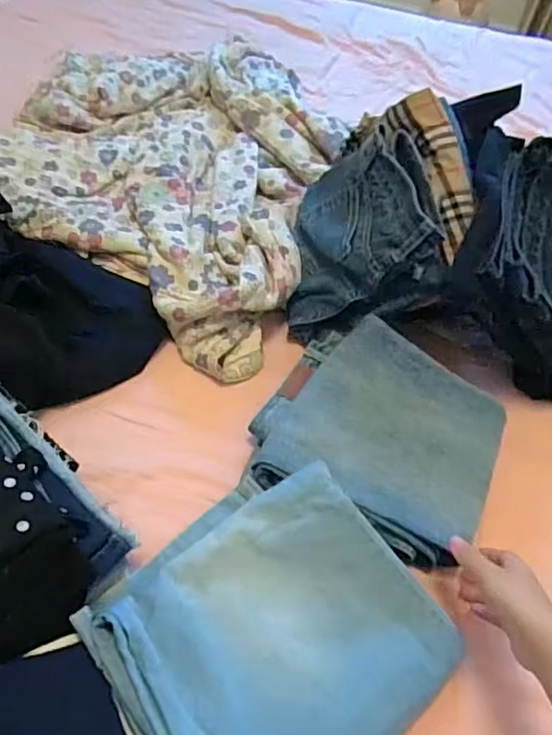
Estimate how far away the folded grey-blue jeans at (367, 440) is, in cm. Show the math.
Edge pixels: (274, 397), (475, 536)
Actual span ≈ 26.8 cm
Apparent span = √((475 − 274)² + (536 − 397)²) = 244 px
Focal length ≈ 590 px
Distance from the camera = focal length × actual span / apparent span = 590 × 26.8 / 244 = 64.8 cm
